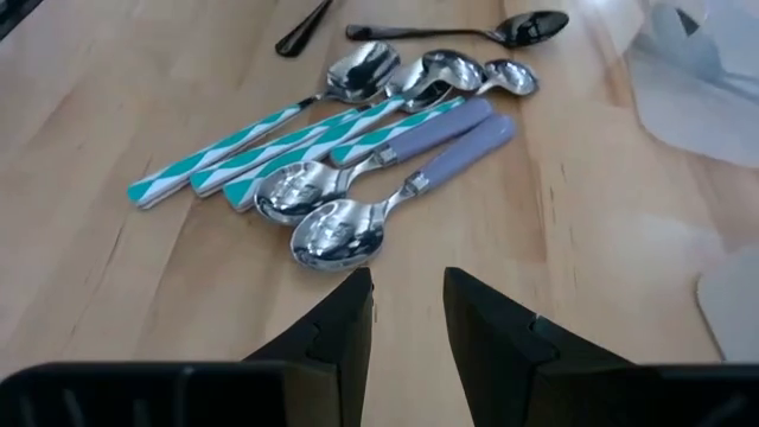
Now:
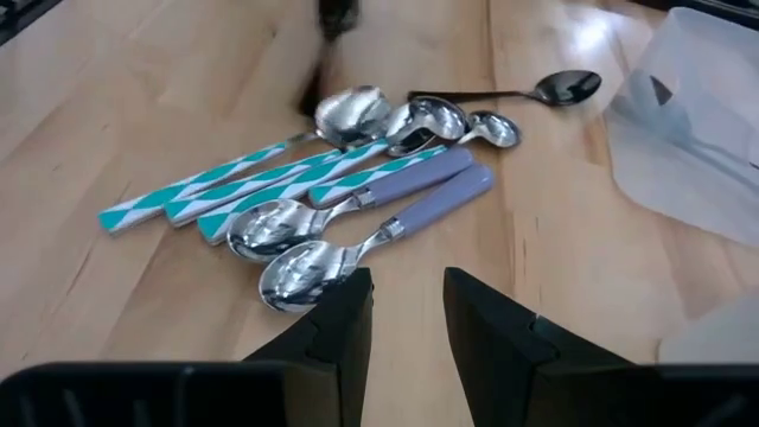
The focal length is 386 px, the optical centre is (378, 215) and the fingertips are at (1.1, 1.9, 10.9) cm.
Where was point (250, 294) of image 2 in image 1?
[283, 256]
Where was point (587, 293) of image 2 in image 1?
[620, 235]
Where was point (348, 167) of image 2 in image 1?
[366, 125]
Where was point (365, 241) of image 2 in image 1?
[391, 197]
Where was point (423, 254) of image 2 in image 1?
[450, 206]
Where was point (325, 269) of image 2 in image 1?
[355, 226]
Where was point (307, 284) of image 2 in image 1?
[340, 240]
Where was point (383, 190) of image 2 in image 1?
[404, 146]
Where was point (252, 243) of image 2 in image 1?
[281, 205]
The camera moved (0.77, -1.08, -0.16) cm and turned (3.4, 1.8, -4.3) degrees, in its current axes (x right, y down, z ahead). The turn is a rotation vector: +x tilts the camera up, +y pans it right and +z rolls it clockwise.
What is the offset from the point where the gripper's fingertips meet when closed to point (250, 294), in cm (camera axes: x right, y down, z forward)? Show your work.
Match in image 1: (283, 256)
Lens distortion: small
Without the rotation = (283, 256) rotated by (-3.4, -1.8, 4.3) degrees = (266, 272)
Parallax in y = 272 − 294 = -22 px
Pixels from centre = 272 − 215 = 57 px
Depth = (focal length × move down − pixels from centre × move ahead) / parallax = (386 × (-1.08) − 57 × (-0.16)) / (-22) = (-416.88 − (-9.12)) / (-22) = -407.76 / (-22) = 18.5 cm
Right of the camera = (x − centre x) × depth / focal length = (250 − 378) × 18.5 / 386 = -6.1 cm
Down from the camera = (y − centre y) × depth / focal length = (294 − 215) × 18.5 / 386 = 3.8 cm
Offset = (right, down, depth) − fingertips = (-6.1, 3.8, 18.5) − (1.1, 1.9, 10.9) = (-7.2, 1.9, 7.6) cm
Between the fingers? no
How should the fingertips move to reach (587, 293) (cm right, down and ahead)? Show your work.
Match in image 1: (620, 235)
Lens distortion: small
Without the rotation = (620, 235) rotated by (-3.4, -1.8, 4.3) degrees = (602, 275)
Parallax in y = 275 − 293 = -18 px
Pixels from centre = 275 − 215 = 60 px
Depth = (focal length × move down − pixels from centre × move ahead) / parallax = (386 × (-1.08) − 60 × (-0.16)) / (-18) = (-416.88 − (-9.6)) / (-18) = -407.28 / (-18) = 22.6 cm
Right of the camera ≈ 12.4 cm
Down from the camera ≈ 4.6 cm
Offset = (right, down, depth) − fingertips = (12.4, 4.6, 22.6) − (1.1, 1.9, 10.9) = (11.3, 2.7, 11.7) cm
Between the fingers? no
